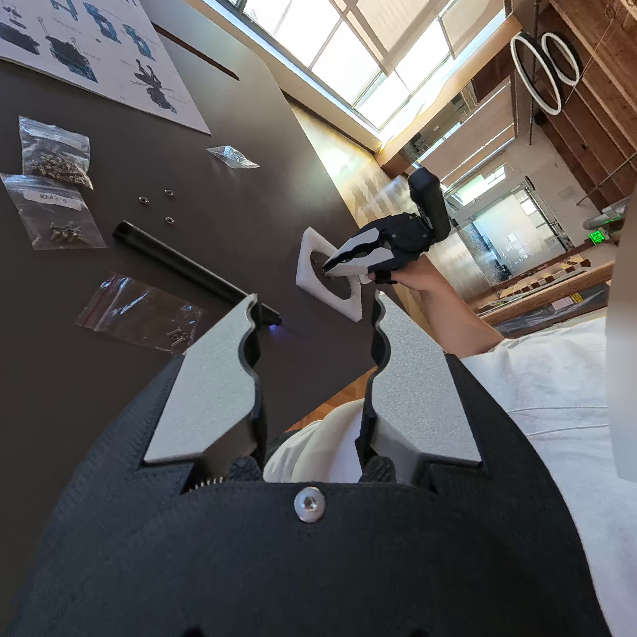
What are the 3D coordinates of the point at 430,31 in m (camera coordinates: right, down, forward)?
(1.701, -4.343, 4.047)

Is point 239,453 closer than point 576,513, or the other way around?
point 239,453

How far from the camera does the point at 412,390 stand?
7.8 cm

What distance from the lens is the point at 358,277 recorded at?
0.41 meters

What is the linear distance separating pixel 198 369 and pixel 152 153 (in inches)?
12.17

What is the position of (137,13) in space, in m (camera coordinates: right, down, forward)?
(-0.258, -0.434, 0.380)

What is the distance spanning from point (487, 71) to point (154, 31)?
6631 mm

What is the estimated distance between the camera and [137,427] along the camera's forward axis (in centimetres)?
6.9

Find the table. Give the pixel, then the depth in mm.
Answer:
[172, 206], 270 mm

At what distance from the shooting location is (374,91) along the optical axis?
467.3 centimetres

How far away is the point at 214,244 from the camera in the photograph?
285 millimetres

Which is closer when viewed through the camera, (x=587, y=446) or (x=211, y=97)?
(x=587, y=446)

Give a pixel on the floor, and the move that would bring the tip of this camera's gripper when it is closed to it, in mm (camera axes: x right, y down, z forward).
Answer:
(362,179), offset (738, -2339, 4367)

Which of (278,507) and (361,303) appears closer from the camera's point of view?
(278,507)

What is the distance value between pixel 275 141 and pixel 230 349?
53.0 centimetres

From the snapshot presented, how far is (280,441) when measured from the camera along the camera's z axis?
34.7 cm

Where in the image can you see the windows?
(344, 51)

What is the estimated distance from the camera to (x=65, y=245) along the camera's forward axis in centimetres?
19.1

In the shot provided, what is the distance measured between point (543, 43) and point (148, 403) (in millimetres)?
4680

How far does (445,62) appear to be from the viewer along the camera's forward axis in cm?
476.3
